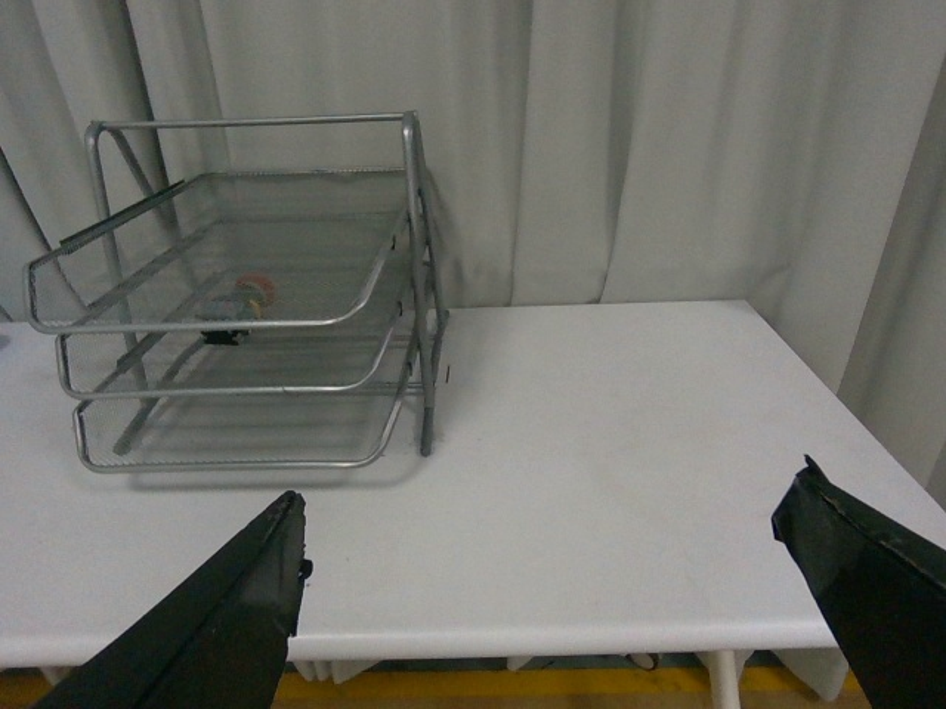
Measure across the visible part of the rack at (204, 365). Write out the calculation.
Actual size ≈ 39.1 cm
Edges: (27, 301), (439, 288)
Size in the image = sqrt((439 - 27)^2 + (301 - 288)^2) = 412 px
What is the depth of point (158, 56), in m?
0.58
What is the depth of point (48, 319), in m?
0.41
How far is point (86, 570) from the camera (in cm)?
42.1
